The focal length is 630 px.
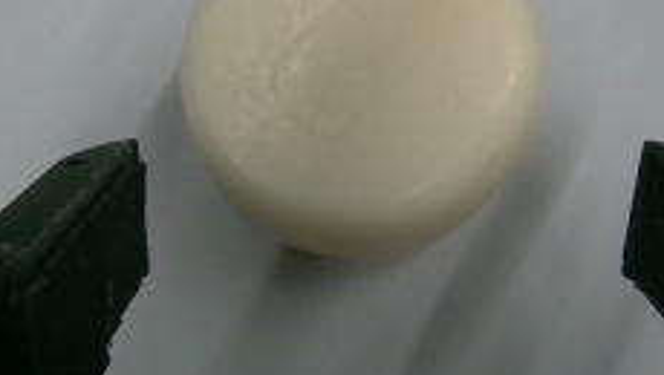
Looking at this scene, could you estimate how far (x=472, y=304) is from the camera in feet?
0.427

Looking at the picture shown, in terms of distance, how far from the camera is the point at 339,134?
102 mm

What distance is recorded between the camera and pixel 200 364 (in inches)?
5.23

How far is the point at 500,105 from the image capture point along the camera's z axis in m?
0.102

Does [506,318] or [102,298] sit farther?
[506,318]

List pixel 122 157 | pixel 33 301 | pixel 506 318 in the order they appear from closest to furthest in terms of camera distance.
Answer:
pixel 33 301
pixel 122 157
pixel 506 318

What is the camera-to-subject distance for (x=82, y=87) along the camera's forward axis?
0.146m

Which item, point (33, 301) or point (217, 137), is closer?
point (33, 301)

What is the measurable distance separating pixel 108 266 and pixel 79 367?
0.013m

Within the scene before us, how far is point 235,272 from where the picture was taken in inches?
5.34

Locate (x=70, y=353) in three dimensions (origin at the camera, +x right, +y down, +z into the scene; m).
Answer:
(-0.030, 0.019, 0.073)

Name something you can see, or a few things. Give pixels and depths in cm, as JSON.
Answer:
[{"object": "soap bar", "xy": [365, 79], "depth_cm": 10.3}]

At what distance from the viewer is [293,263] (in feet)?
0.442

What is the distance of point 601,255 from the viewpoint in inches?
5.12

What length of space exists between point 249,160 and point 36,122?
7.1cm

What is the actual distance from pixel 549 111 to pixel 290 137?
6.5cm

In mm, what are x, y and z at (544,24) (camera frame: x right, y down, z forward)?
(48, -37, 140)

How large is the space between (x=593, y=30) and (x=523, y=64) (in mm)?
48
